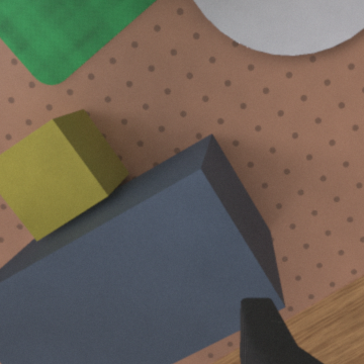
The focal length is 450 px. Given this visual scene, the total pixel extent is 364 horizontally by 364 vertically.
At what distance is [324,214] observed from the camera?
0.605 ft

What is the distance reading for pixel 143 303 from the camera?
136mm

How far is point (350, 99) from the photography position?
0.170 meters

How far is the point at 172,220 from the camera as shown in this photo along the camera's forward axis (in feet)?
0.420

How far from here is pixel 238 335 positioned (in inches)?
8.04

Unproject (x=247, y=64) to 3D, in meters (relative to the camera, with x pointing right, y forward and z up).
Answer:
(0.026, 0.172, 0.046)

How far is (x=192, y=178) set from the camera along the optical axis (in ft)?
0.406

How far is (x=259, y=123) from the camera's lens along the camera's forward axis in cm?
17.7

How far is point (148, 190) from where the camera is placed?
0.140m

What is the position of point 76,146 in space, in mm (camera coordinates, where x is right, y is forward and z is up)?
(-36, 158, 12)

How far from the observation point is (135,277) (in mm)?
134

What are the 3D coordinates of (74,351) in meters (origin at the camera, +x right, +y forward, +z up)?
(-0.033, 0.143, -0.052)
